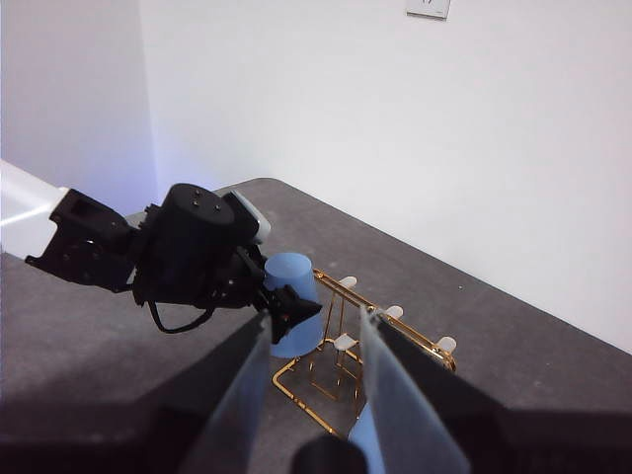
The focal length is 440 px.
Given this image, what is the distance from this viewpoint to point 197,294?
1.228 ft

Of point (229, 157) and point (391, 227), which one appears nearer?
point (391, 227)

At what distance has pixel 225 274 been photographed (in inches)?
14.76

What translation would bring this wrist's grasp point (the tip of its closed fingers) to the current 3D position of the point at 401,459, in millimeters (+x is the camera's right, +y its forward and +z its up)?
(17, -36, -23)

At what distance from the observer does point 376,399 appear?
0.115 meters

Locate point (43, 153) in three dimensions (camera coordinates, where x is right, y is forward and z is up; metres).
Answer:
(-0.824, 1.317, 0.242)

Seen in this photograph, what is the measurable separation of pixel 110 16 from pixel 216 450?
4.877 ft

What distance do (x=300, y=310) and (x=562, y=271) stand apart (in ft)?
1.959

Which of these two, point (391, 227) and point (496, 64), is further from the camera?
point (391, 227)

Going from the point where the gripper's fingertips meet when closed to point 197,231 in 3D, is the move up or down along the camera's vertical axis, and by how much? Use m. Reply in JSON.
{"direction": "up", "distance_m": 0.029}

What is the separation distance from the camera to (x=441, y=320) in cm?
79.4

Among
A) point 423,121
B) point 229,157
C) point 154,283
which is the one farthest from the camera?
point 229,157

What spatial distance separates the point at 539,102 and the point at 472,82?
119mm

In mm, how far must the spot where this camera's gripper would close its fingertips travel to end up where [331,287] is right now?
454

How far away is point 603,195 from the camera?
0.713 meters

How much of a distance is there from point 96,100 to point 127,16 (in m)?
0.262

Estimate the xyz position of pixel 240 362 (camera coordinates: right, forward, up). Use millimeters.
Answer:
(-18, 94, -27)

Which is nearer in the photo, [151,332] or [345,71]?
[151,332]

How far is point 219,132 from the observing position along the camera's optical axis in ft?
4.264

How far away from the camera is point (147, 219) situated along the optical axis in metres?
0.364

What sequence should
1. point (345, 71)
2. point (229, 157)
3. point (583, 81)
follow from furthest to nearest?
point (229, 157) → point (345, 71) → point (583, 81)

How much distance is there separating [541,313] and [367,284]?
1.077ft

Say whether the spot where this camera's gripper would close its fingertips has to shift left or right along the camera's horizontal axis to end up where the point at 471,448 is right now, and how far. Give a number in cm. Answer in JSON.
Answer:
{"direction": "right", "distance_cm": 2.2}

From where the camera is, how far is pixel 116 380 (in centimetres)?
61.4

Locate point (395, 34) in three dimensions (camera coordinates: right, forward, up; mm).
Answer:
(136, 847, 382)

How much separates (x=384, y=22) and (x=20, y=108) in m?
1.019

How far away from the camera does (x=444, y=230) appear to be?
93.1 cm
